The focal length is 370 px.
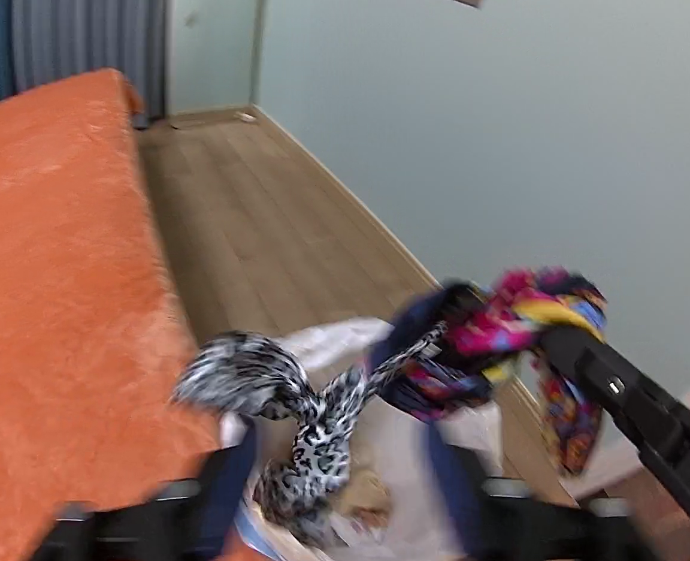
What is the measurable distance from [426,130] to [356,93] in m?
0.369

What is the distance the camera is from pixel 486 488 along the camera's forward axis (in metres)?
0.073

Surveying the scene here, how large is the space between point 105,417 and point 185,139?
1.722 meters

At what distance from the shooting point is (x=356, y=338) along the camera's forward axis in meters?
0.361

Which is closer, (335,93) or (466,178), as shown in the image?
(466,178)

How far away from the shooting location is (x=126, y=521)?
0.213ft

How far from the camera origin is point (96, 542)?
0.057m

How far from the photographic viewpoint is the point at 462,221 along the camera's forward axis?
1026 millimetres

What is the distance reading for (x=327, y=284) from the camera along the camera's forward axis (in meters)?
1.155

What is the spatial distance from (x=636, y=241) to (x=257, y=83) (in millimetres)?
1949

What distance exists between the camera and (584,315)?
121mm

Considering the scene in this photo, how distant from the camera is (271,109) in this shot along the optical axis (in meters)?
1.788

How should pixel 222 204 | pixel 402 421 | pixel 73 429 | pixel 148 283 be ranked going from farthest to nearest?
pixel 222 204 > pixel 402 421 > pixel 148 283 > pixel 73 429

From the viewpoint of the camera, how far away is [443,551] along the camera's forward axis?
0.239 m

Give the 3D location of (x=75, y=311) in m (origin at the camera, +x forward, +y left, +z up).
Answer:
(0.342, 0.310, -0.027)

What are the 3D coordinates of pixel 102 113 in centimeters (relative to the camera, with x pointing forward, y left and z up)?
(71.4, 60.1, 44.1)

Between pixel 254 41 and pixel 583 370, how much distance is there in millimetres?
2195

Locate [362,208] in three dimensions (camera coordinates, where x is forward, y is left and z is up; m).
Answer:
(1.373, -0.066, 0.273)

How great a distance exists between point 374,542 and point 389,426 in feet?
0.541

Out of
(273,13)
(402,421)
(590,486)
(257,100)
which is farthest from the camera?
(257,100)

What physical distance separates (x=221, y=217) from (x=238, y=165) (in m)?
0.399

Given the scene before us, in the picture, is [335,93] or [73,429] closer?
[73,429]

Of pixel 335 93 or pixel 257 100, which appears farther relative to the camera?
pixel 257 100
